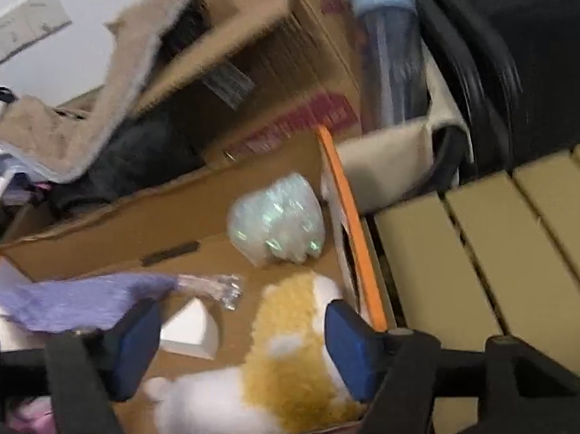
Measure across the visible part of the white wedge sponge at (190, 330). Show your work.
Actual span ≈ 4.1 cm
Edge pixels: (186, 355), (197, 298)
Apparent span = √((197 - 186)² + (355 - 298)²) = 58 px
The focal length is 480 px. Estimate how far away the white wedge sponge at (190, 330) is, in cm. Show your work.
Distance = focal length · actual span / apparent span = 480 · 4.1 / 58 = 33.9 cm
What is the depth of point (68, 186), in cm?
45.4
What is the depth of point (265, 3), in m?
0.438
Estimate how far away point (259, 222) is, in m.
0.326
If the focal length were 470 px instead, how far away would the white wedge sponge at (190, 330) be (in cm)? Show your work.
Distance = focal length · actual span / apparent span = 470 · 4.1 / 58 = 33.2 cm
